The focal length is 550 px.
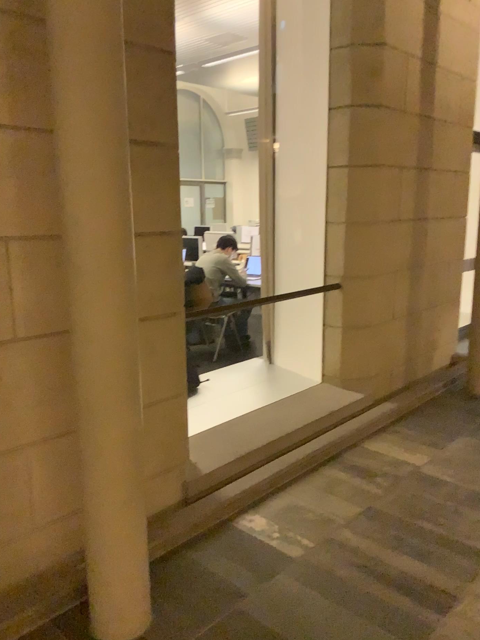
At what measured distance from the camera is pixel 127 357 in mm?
1784

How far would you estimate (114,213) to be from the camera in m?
1.65

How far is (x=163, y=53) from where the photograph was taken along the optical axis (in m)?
2.34

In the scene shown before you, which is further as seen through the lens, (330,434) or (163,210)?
(330,434)

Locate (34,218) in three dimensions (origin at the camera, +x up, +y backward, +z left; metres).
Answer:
(0.38, -2.06, 0.78)

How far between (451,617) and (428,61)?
386cm

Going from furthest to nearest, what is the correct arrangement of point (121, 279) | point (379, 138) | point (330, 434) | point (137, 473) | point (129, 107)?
point (379, 138) > point (330, 434) > point (129, 107) > point (137, 473) > point (121, 279)

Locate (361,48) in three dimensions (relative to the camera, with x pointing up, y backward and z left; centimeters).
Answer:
(184, -371, -83)

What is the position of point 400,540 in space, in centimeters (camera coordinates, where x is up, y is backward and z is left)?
(-99, -247, -72)

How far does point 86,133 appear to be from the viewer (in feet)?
5.12

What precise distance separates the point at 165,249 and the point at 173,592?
1428 millimetres

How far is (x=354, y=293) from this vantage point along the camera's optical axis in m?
4.01

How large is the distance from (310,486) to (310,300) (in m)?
1.77

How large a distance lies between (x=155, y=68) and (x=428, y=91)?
2.77 meters

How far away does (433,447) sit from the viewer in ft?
11.2

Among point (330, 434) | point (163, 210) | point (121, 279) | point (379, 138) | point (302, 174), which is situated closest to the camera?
point (121, 279)

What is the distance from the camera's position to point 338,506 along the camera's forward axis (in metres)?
2.75

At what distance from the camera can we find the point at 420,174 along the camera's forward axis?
439cm

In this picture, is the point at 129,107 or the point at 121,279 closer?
the point at 121,279

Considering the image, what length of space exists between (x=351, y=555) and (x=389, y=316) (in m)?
2.32

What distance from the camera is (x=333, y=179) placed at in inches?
154

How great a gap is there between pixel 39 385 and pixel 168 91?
1.37m

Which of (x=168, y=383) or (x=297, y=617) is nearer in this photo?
(x=297, y=617)
